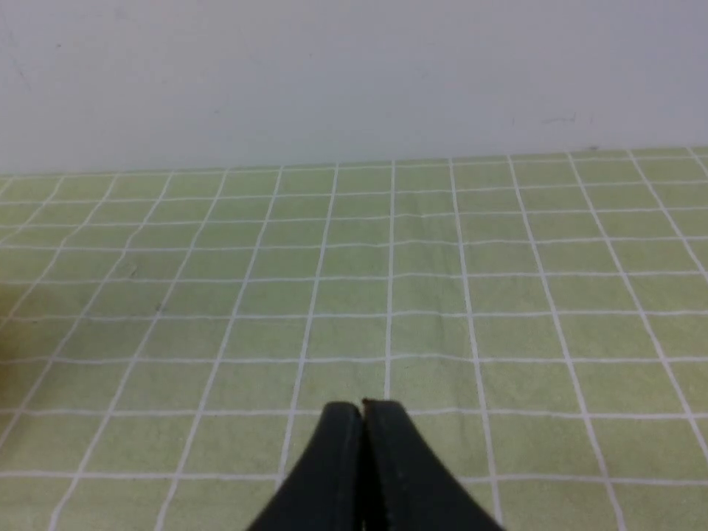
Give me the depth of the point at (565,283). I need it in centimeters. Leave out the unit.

43.4

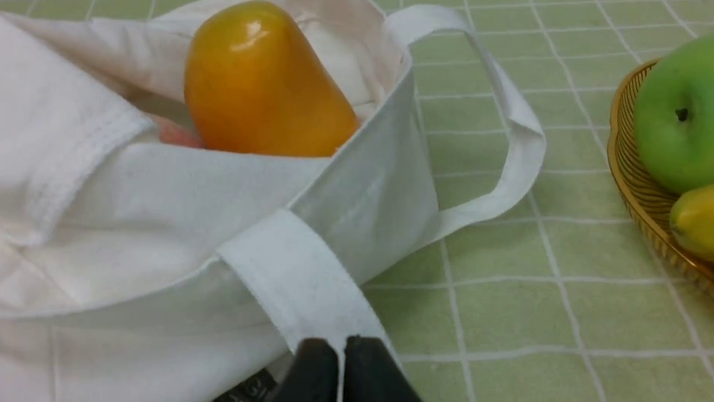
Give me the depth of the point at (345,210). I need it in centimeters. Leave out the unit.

23.3

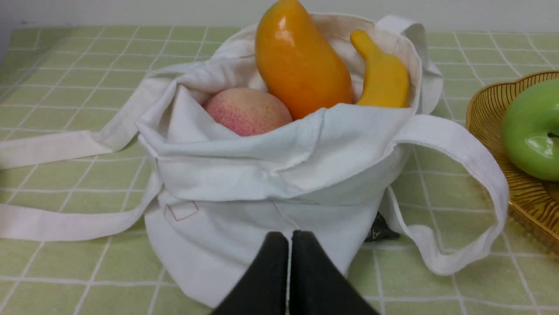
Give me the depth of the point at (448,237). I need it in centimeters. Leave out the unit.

28.9

